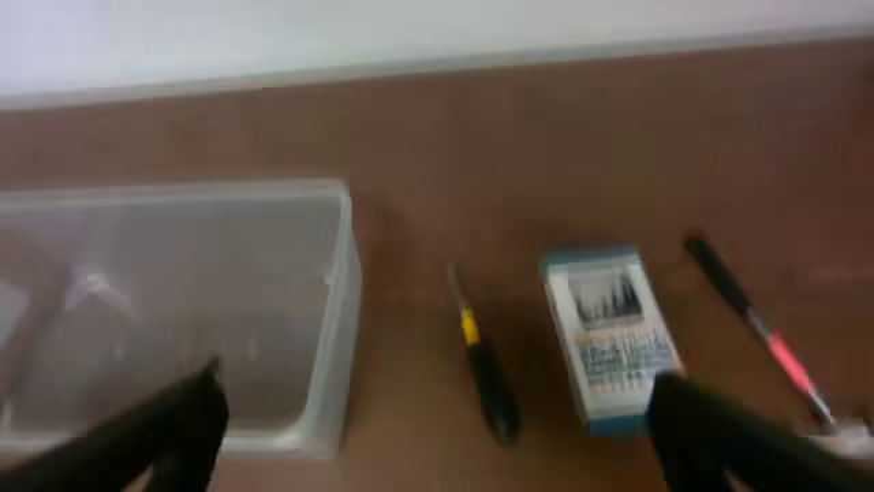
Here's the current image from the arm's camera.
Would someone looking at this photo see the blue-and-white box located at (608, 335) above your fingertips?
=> Yes.
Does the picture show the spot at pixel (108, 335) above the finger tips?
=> Yes.
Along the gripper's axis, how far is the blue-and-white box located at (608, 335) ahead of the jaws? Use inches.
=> 7.7 inches or so.
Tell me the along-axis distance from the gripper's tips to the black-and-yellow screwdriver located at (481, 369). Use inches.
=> Still 7.6 inches.
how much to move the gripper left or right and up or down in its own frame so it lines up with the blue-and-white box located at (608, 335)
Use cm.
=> The gripper should go 12.7 centimetres right and 12.4 centimetres down.
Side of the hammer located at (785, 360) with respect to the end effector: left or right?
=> I'd say right.
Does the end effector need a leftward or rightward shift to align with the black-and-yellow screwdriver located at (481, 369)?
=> From what I can see, right.
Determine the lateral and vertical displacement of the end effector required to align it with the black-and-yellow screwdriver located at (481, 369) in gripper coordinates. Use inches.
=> Shift 1.4 inches right and 6.0 inches down.
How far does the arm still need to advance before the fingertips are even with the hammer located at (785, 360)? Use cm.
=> I'd say 19.1 centimetres.
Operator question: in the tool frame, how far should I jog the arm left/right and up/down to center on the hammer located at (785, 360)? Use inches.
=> In the gripper's frame, pointing the fingers straight at the hammer located at (785, 360) calls for a shift of 10.3 inches right and 5.6 inches down.
